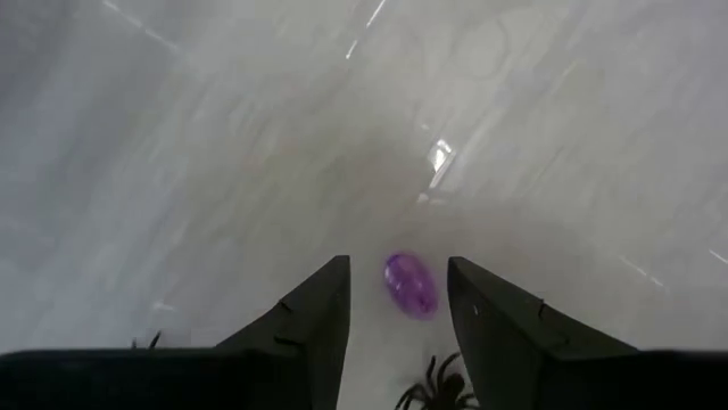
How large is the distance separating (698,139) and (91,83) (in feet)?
0.645

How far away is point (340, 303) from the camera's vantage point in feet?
0.276

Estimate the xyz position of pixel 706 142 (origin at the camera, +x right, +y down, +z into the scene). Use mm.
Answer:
(115, -22, 123)

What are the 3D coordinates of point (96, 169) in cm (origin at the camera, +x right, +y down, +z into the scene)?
(-8.4, -1.2, 11.3)

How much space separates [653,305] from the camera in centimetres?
12.8

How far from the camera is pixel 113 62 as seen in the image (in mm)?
110

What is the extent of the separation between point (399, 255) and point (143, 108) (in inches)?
3.63

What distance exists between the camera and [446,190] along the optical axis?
120 mm

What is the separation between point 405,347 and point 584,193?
0.079 m

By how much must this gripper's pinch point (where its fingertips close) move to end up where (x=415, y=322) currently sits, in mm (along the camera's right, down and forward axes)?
(6, 19, 14)

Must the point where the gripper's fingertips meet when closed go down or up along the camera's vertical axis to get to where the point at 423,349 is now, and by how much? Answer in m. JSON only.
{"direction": "down", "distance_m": 0.028}

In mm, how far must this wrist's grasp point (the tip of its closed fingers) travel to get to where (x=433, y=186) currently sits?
31

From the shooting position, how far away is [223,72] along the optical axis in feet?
0.369

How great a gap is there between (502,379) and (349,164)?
0.073 metres

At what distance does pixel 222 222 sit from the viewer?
117mm

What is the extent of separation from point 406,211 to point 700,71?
10.8cm

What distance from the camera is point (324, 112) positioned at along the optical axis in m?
0.115

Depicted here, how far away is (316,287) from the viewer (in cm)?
8.3

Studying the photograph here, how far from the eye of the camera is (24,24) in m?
0.108

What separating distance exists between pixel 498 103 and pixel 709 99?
72mm

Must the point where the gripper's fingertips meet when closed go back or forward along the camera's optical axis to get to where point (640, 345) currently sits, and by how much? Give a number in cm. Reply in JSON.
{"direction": "forward", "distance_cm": 2.0}

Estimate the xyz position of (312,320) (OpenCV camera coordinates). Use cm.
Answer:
(-1.0, 2.0, 6.7)
